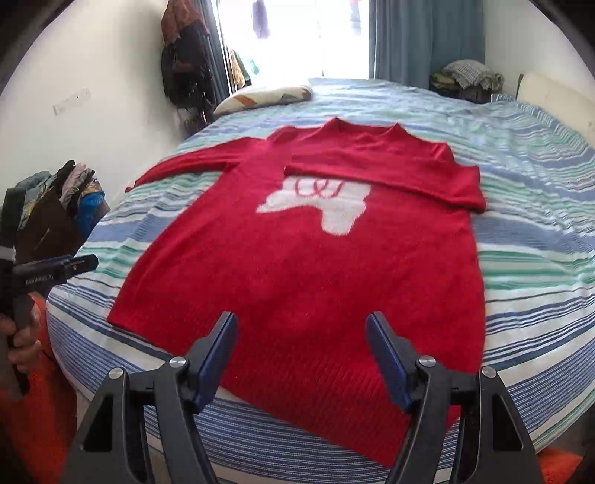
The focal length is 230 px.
If you measured straight from the sweater at 298,268 to the white motif at 327,205 with a ruler, what would you get? Answer: Roughly 90 millimetres
Find the depth of the white motif at 327,205. Answer: Roughly 236 millimetres
Depth of the spot at pixel 147,284 minus depth of the spot at pixel 304,440? Answer: Roughly 89 millimetres
